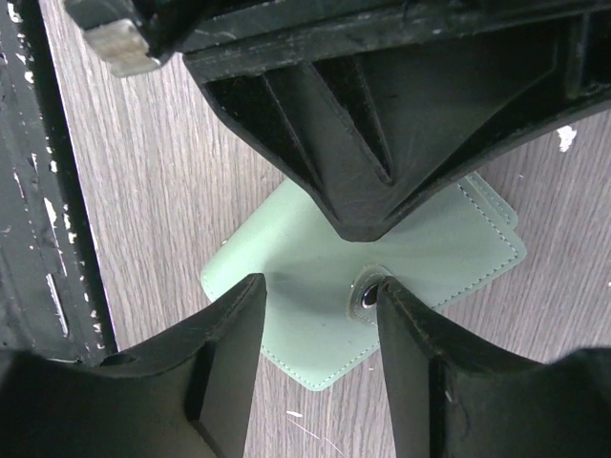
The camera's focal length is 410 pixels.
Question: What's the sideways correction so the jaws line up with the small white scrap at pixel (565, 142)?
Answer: right by 8.8 cm

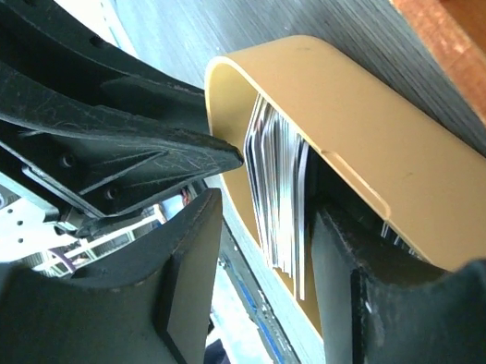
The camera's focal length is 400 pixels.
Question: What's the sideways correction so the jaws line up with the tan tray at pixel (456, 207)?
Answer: right by 4.6 cm

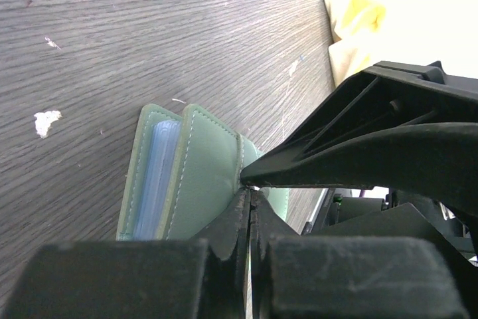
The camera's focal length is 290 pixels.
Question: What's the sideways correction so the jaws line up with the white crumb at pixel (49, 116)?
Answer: left by 6.7 cm

